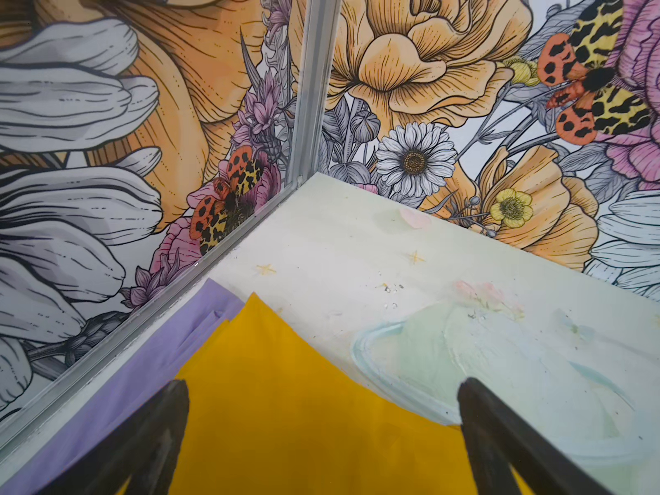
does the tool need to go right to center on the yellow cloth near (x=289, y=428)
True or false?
false
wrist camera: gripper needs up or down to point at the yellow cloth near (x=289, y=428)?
To be aimed dead at the yellow cloth near (x=289, y=428), I should move in my camera view down.
